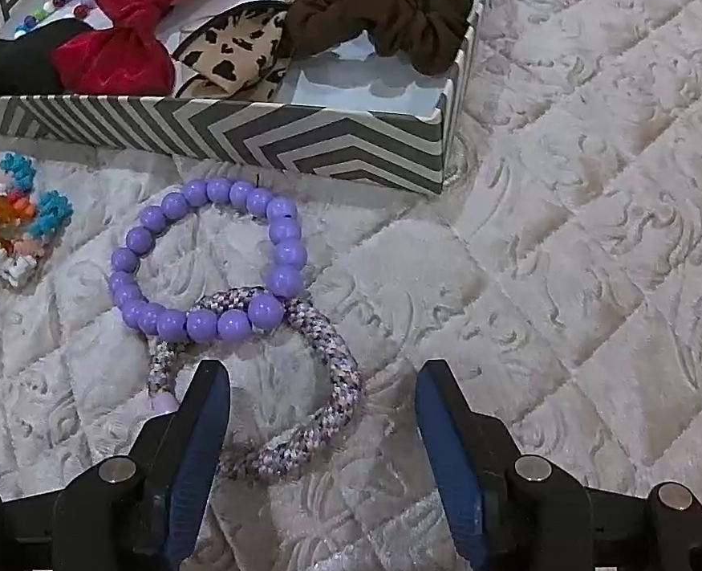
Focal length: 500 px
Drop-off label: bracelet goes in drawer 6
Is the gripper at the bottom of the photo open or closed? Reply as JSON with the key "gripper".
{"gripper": "open"}
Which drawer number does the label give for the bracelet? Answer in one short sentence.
The bracelet goes in drawer 6.
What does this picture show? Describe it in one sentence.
A gripper with two jaws reaches over a pale quilted surface where a purple beaded bracelet overlaps a multicoloured woven ring, near a zigzag-patterned box of hair accessories.
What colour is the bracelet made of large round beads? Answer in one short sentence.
The bracelet with large round beads is purple.
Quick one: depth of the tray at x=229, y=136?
151mm
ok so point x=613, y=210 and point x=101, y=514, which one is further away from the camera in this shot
point x=613, y=210
